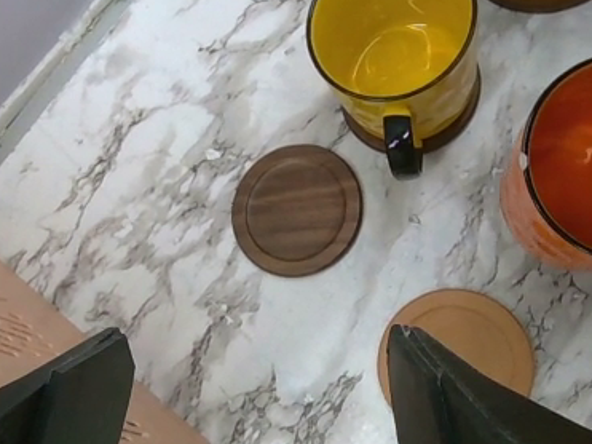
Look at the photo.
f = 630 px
Prompt: How wide is the dark coaster at [299, 197] where the fingers would close on it, in centimetres? Tell me briefly.
Response: 8.8 cm

Prompt: From this vantage point, how far off is the yellow cup, in centimetres? Tell me briefly.
Response: Approximately 38.4 cm.

